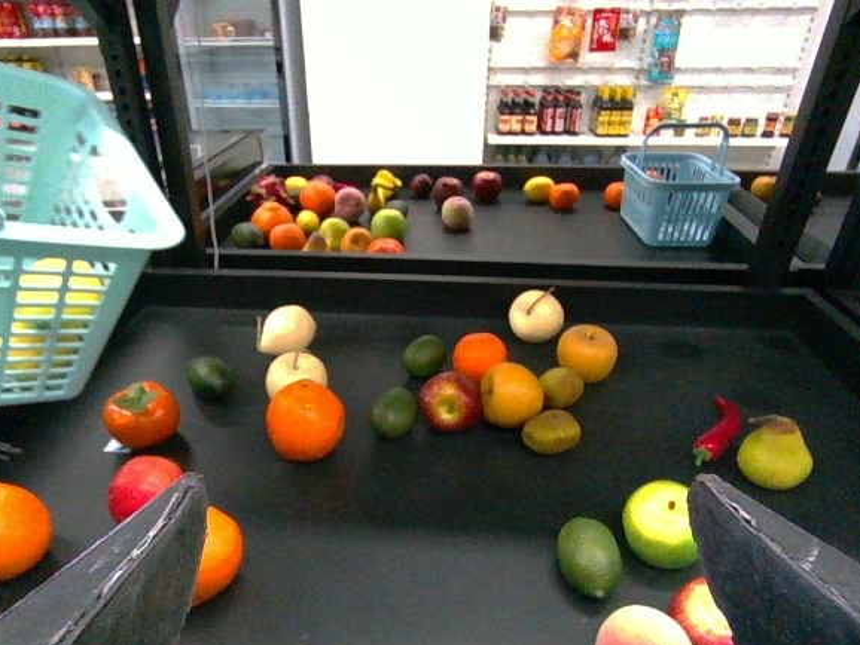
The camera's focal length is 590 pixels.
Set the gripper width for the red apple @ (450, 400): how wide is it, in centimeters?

Roughly 8.0 centimeters.

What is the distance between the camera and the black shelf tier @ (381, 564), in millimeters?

It's roughly 607 millimeters from the lens.

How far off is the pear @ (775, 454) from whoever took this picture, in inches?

I'd estimate 26.7 inches.

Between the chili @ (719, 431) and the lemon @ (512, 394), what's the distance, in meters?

Straight line: 0.267 meters.

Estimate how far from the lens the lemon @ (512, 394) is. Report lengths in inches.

Roughly 30.4 inches.

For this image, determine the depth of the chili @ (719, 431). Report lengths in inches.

29.7 inches from the camera.

